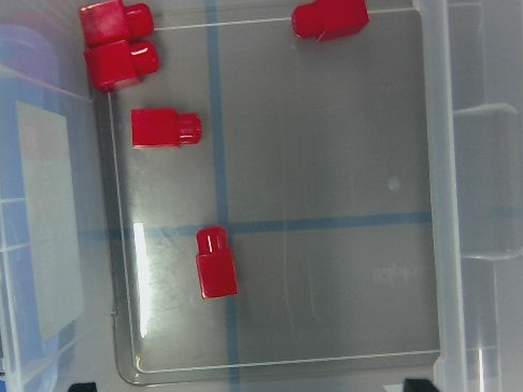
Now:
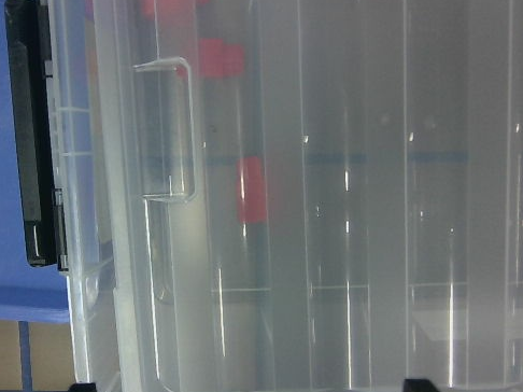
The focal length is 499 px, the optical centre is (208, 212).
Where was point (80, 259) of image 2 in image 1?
[17, 361]
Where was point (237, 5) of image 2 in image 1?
[191, 73]
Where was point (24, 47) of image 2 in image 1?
out of view
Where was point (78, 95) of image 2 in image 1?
[11, 184]
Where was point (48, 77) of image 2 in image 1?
out of view
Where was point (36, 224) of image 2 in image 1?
out of view
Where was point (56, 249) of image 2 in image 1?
out of view
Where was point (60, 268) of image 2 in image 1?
out of view
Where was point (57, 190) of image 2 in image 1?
out of view
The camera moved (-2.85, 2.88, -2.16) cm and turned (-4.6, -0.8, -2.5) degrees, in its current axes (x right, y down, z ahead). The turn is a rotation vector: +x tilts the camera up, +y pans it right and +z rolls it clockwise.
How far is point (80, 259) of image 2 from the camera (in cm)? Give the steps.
Match in image 1: (17, 361)
Lens distortion: small
Corrected for the turn = (17, 361) rotated by (4.6, 0.8, 2.5) degrees = (23, 310)
Parallax in x = 23 − 80 = -57 px
Pixels from centre = 23 − 208 = -185 px
Depth = (focal length × move right − pixels from centre × move ahead) ÷ parallax = (499 × (-2.85) − (-185) × (-2.16)) ÷ (-57) = (-1422.15 − 399.6) ÷ (-57) = -1821.75 ÷ (-57) = 32.0 cm
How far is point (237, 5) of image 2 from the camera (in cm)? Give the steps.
Match in image 1: (191, 73)
Lens distortion: small
Corrected for the turn = (191, 73) rotated by (4.6, 0.8, 2.5) degrees = (205, 28)
Parallax in x = 205 − 237 = -32 px
Pixels from centre = 205 − 208 = -3 px
Depth = (focal length × move right − pixels from centre × move ahead) ÷ parallax = (499 × (-2.85) − (-3) × (-2.16)) ÷ (-32) = (-1422.15 − 6.48) ÷ (-32) = -1428.63 ÷ (-32) = 44.6 cm
